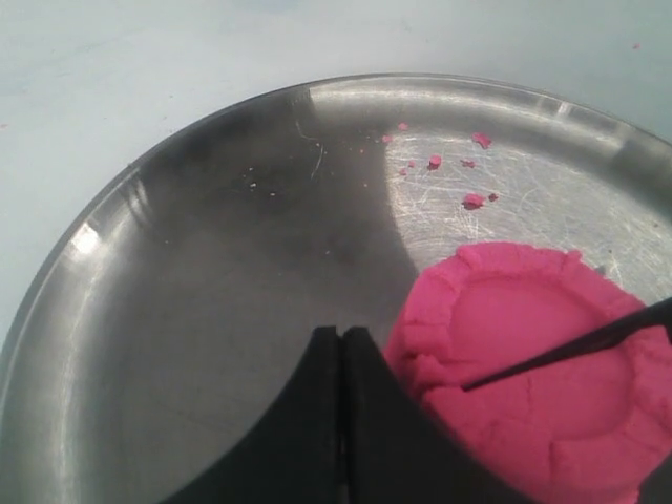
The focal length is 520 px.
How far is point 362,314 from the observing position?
0.18 meters

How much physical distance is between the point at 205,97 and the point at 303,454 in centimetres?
21.2

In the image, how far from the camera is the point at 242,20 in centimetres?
30.4

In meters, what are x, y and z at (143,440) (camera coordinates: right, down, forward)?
(-0.053, 0.059, 0.144)

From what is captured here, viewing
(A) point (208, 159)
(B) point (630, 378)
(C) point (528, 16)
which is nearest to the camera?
(B) point (630, 378)

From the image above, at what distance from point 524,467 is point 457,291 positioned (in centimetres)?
4.6

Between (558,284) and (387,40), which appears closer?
(558,284)

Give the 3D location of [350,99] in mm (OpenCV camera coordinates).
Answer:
(7, -59, 237)

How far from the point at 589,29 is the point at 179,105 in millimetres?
251

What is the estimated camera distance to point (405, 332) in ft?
0.42

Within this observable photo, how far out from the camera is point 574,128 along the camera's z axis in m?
0.23

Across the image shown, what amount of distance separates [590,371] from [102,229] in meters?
0.15

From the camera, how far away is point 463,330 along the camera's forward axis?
129 mm

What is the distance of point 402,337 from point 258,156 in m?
0.12

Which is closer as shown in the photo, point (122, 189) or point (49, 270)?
point (49, 270)

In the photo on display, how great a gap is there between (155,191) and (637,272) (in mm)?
180

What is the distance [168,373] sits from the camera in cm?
15.8

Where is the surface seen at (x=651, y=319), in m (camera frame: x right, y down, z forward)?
(0.077, 0.022, 0.128)

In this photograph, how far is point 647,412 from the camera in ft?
0.37

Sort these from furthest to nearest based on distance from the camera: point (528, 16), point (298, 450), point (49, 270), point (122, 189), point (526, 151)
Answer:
point (528, 16)
point (526, 151)
point (122, 189)
point (49, 270)
point (298, 450)

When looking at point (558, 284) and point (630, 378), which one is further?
point (558, 284)

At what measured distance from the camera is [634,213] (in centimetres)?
21.1

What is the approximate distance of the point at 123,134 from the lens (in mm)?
229
